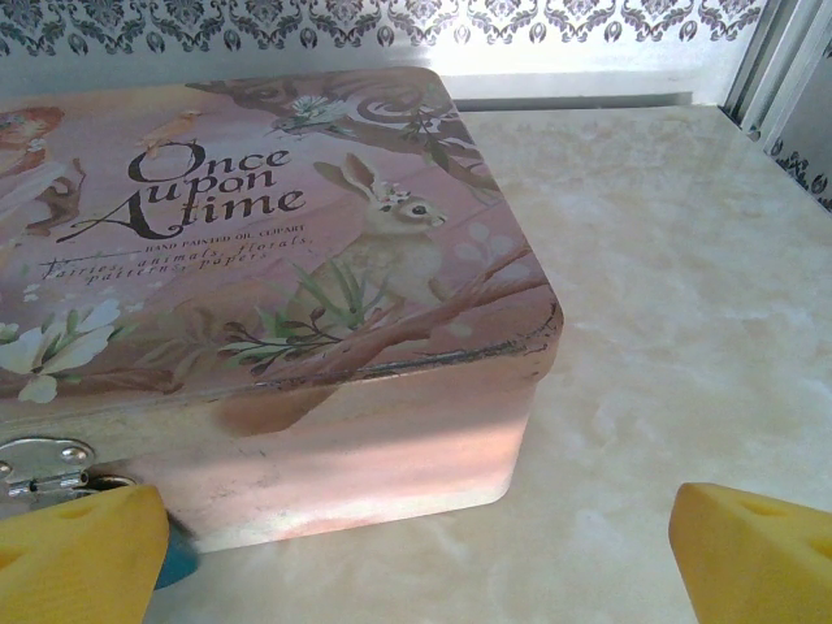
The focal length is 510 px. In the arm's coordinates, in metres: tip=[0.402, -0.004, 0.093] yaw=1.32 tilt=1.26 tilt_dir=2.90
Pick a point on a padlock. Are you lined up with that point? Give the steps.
Padlock: pixel (181, 560)
Going straight down, the gripper lands: below the picture
Gap right in the picture ≈ -0.075 m
Gap up in the picture ≈ 0.018 m
Picture right, in the arm's axes = (cos(yaw), sin(yaw)) = (cos(1.32), sin(1.32)) = (0.248, 0.969)
Picture up, in the arm's axes = (-sin(yaw), cos(yaw)) = (-0.969, 0.248)
Move = gap right · picture right + gap up · picture up = -0.075 · (0.248, 0.969) + 0.018 · (-0.969, 0.248) = (-0.036, -0.068) m
Target = tip + move = (0.402, -0.004) + (-0.036, -0.068) = (0.366, -0.072) m
Length of the move = √((-0.036)² + (-0.068)²) = 0.077 m
Lined up (within 0.02 m)? 0.077 ≥ 0.02, so no
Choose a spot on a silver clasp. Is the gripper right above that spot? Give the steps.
Silver clasp: pixel (39, 468)
Going straight down, the gripper lands: below the picture
Gap right in the picture ≈ -0.088 m
Gap up in the picture ≈ 0.017 m
Picture right, in the arm's axes = (cos(yaw), sin(yaw)) = (cos(1.32), sin(1.32)) = (0.248, 0.969)
Picture up, in the arm's axes = (-sin(yaw), cos(yaw)) = (-0.969, 0.248)
Move = gap right · picture right + gap up · picture up = -0.088 · (0.248, 0.969) + 0.017 · (-0.969, 0.248) = (-0.038, -0.081) m
Target = tip + move = (0.402, -0.004) + (-0.038, -0.081) = (0.364, -0.085) m
Length of the move = √((-0.038)² + (-0.081)²) = 0.089 m
Lined up (within 0.02 m)? 0.089 ≥ 0.02, so no
